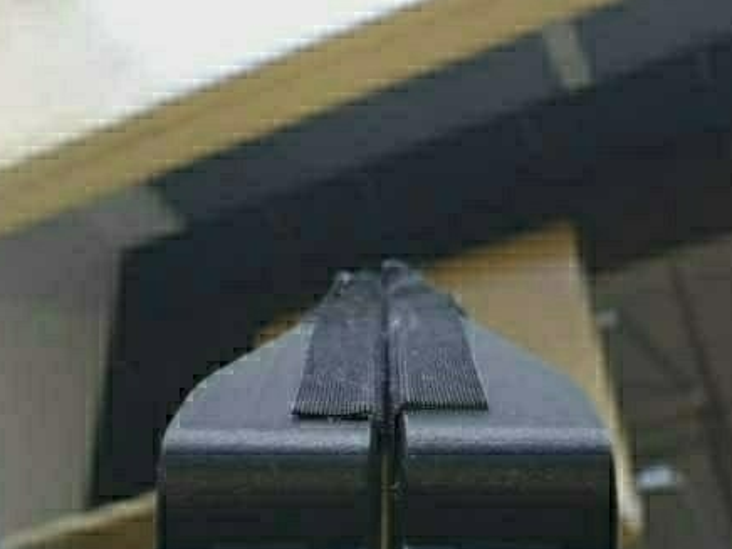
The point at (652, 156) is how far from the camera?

around 167.3 cm

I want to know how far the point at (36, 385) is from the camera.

around 150.9 cm

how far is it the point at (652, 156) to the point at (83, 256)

around 89.9 cm

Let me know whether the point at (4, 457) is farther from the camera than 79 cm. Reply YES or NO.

YES

